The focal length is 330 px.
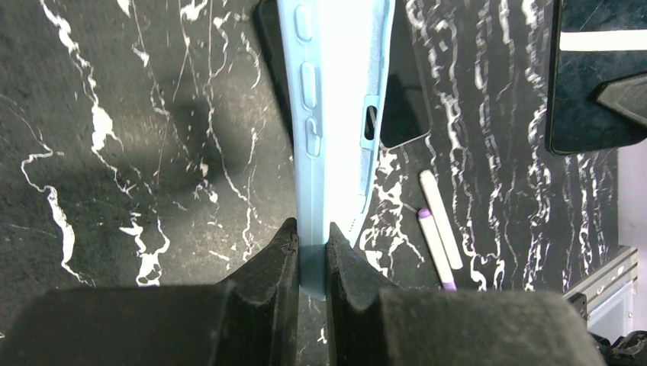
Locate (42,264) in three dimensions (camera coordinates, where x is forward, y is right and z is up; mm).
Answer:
(199, -168, -48)

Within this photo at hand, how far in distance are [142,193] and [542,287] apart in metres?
0.534

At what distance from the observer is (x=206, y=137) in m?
0.238

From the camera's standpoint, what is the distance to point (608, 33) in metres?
0.219

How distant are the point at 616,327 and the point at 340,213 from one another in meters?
0.756

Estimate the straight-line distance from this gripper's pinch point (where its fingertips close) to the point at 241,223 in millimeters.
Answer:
121

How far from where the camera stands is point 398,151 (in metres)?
0.324

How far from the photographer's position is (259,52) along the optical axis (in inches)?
9.84

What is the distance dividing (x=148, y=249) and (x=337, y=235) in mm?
167

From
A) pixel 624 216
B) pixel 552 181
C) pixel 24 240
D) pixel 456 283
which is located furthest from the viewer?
pixel 624 216

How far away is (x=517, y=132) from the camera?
0.414 meters

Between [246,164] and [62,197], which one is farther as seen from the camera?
[246,164]

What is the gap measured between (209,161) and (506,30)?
377mm

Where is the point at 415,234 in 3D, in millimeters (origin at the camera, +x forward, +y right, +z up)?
(344, 102, -50)

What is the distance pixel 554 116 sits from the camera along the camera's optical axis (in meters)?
0.245

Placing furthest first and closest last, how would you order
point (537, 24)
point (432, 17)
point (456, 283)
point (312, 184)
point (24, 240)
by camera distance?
point (537, 24), point (456, 283), point (432, 17), point (24, 240), point (312, 184)

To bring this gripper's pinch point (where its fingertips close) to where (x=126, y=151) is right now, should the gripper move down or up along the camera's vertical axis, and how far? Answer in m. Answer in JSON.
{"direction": "up", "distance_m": 0.041}

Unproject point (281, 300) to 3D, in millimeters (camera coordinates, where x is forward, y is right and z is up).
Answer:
(75, -8, -26)

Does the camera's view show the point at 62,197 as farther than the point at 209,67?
No

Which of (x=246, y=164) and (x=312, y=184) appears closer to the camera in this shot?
(x=312, y=184)

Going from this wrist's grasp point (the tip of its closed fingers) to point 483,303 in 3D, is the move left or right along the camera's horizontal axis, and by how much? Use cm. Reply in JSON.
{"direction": "right", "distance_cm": 1.9}

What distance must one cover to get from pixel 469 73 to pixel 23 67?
38.4cm

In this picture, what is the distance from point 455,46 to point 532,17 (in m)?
0.150

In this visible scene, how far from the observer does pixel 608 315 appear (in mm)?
590

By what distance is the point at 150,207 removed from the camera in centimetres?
22.5

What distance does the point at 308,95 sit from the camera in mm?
82

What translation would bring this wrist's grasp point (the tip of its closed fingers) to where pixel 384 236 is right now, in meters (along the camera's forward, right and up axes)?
(0.175, 0.068, -0.032)
